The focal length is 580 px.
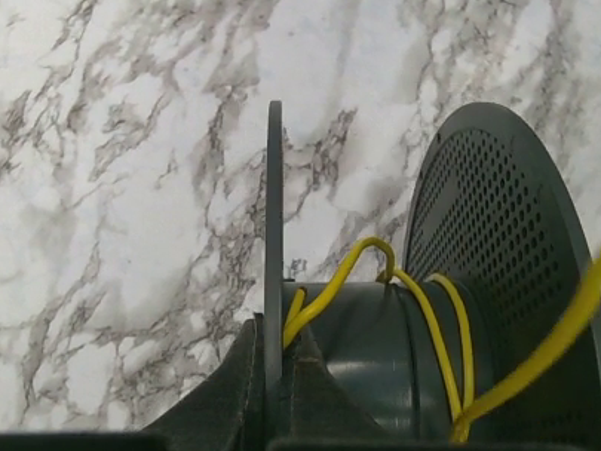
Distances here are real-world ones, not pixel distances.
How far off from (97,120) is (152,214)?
0.095 m

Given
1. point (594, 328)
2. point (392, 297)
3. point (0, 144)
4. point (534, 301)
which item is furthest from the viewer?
point (0, 144)

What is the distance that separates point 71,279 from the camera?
46.9cm

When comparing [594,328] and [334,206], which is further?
[334,206]

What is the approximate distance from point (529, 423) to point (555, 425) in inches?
0.48

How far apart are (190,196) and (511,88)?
0.258 m

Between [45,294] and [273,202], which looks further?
[45,294]

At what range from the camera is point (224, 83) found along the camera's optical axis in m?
0.475

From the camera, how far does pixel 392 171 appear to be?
441mm

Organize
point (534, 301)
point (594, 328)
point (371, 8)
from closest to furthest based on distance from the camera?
point (594, 328)
point (534, 301)
point (371, 8)

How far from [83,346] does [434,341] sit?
0.369 m

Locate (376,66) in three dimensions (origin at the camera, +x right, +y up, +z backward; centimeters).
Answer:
(5.9, 12.2, -45.6)

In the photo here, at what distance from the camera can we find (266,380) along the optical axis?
0.339 ft

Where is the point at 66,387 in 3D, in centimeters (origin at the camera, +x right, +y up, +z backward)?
(-18.7, -12.9, -45.5)

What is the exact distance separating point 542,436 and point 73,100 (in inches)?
18.36

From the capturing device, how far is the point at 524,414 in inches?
5.44

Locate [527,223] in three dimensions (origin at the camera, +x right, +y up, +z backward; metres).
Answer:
(0.055, 0.000, -0.140)

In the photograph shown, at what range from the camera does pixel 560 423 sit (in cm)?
12.3

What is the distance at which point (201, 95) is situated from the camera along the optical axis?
476 mm

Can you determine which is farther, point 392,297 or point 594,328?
point 392,297

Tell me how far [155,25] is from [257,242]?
0.204m

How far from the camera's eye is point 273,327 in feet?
0.374

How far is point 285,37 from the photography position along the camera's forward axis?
472 millimetres
